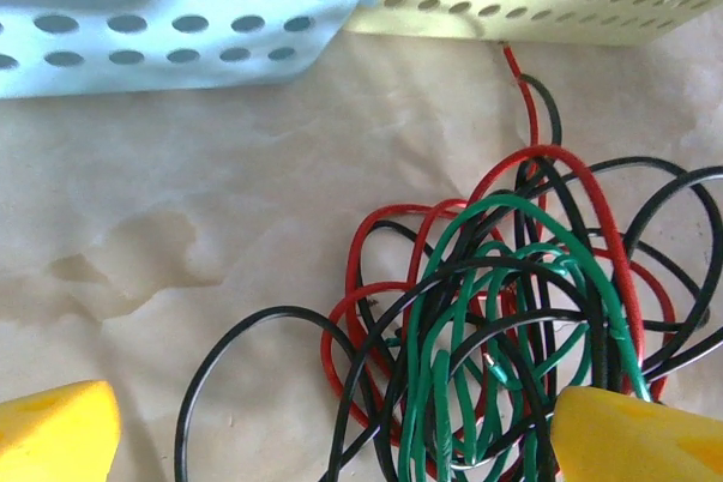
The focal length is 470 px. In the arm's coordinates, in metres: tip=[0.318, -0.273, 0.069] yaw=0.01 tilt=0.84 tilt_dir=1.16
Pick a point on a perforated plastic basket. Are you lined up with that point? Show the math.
Perforated plastic basket: at (228, 13)
Spot straight below the gripper: (261, 398)
Error right in the picture ≈ -0.027 m
Error up in the picture ≈ 0.090 m
Picture right, in the arm's axes = (cos(yaw), sin(yaw)) = (cos(0.01), sin(0.01)) = (1.000, 0.010)
Picture up, in the arm's axes = (-sin(yaw), cos(yaw)) = (-0.010, 1.000)
Move = error right × picture right + error up × picture up = -0.027 × (1.000, 0.010) + 0.090 × (-0.010, 1.000) = (-0.028, 0.090) m
Target = tip + move = (0.318, -0.273) + (-0.028, 0.090) = (0.290, -0.183) m
Length of the move = √((-0.028)² + 0.090²) = 0.094 m
Lined up (within 0.02 m)? 0.094 ≥ 0.02, so no
